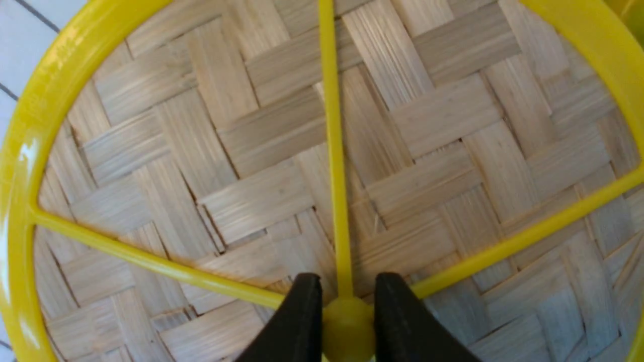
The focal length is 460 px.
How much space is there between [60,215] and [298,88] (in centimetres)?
7.7

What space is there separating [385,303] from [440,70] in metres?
0.07

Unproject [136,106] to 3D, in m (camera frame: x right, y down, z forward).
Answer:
(-0.054, -0.023, 0.127)

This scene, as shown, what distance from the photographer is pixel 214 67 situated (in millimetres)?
124

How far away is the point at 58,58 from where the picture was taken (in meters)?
0.13

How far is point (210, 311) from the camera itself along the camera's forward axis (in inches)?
5.09

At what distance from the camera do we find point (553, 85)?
0.417 feet

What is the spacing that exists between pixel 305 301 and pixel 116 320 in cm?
6.4

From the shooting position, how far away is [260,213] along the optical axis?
126 mm

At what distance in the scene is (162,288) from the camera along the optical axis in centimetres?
12.9

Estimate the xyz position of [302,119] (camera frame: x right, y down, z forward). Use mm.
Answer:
(-8, -19, 126)

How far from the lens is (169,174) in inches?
4.99

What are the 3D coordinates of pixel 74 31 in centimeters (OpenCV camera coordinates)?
(-7.1, -4.4, 12.7)

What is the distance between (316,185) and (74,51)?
76 millimetres

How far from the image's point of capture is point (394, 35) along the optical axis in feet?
0.40

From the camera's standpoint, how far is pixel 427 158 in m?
0.13

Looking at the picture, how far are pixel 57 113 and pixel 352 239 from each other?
8.9 cm

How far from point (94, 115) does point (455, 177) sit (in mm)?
101
